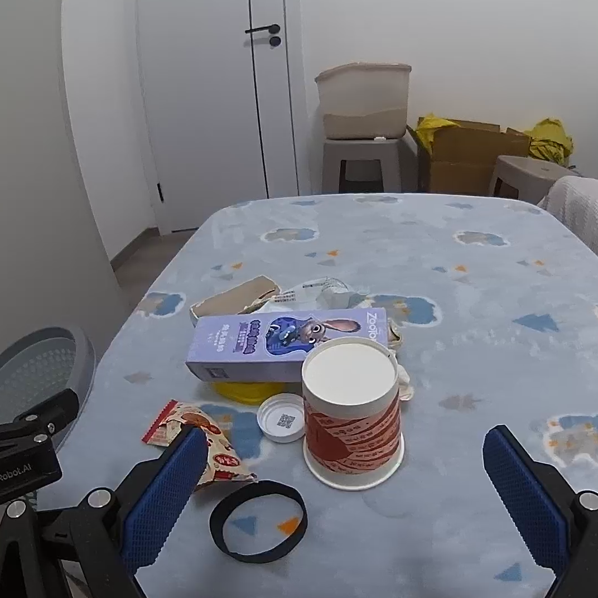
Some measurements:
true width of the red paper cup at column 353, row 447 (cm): 5
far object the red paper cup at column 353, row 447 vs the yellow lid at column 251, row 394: yellow lid
